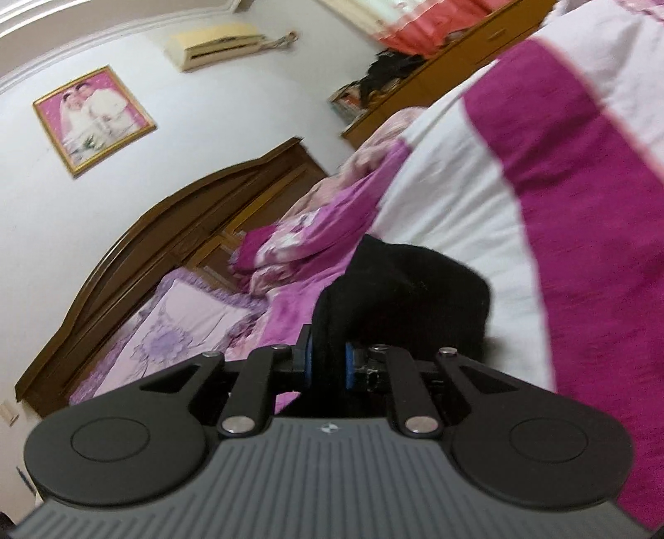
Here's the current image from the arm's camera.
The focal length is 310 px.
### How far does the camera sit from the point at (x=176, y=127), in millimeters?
roughly 1568 millimeters

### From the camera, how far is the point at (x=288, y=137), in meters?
roughly 2.090 meters

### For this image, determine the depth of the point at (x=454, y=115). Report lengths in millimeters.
roughly 440 millimeters

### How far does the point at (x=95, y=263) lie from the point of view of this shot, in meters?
roughly 1.109 meters

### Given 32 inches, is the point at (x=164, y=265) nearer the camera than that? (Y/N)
N

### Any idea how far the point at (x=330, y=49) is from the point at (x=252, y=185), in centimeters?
roughly 164.4 centimeters

